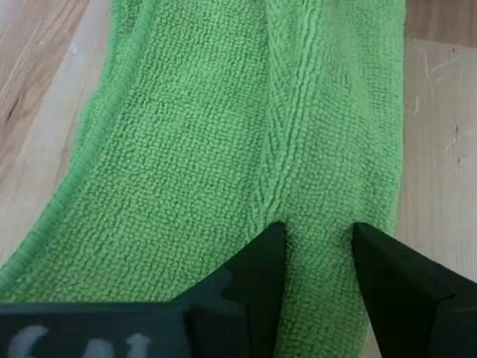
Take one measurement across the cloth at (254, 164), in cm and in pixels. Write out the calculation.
True size ≈ 12.1 cm
Edges: (76, 136), (398, 188)
Size in the image = √((398 − 76)² + (188 − 136)²) = 326 px
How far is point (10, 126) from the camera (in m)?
0.125
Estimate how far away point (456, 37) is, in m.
0.139
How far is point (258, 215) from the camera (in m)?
0.110
